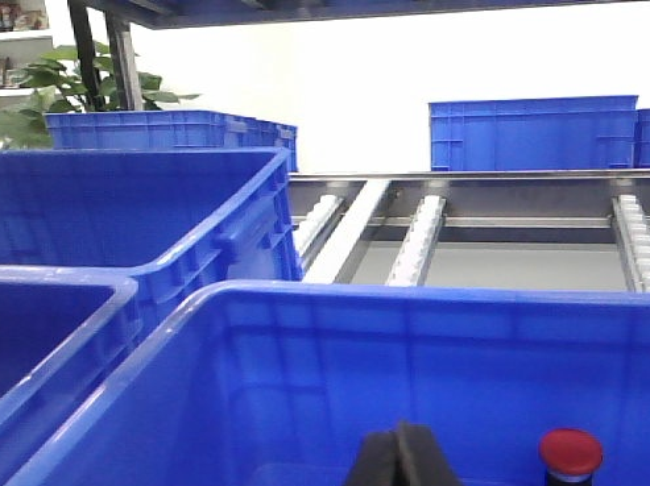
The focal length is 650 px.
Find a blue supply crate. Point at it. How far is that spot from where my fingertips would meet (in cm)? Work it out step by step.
Where the fingertips would meet: pixel (401, 479), depth ≈ 11.7 cm
Blue supply crate: pixel (587, 132), depth ≈ 142.4 cm
Ahead = object depth - fingertip depth = 142.4 - 11.7 = 130.7 cm
Right of the fingertips ≈ 43.9 cm
Down from the fingertips ≈ -40.1 cm
Total distance = √(ahead² + right² + down²) = √(130.7² + 43.9² + (-40.1)²) = 143.6 cm
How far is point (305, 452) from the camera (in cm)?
50.1
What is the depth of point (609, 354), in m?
0.41
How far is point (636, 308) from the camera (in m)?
0.39
